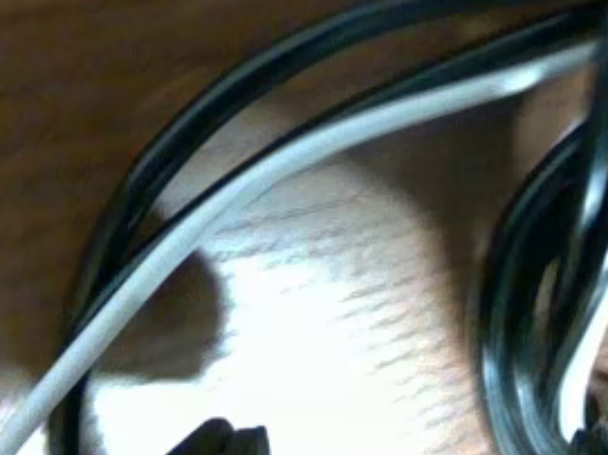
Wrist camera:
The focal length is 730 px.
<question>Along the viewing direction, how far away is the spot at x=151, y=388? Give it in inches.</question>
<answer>about 4.2 in</answer>
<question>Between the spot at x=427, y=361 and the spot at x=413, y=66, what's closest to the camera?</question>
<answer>the spot at x=413, y=66</answer>
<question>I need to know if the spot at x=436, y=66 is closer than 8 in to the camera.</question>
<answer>yep</answer>
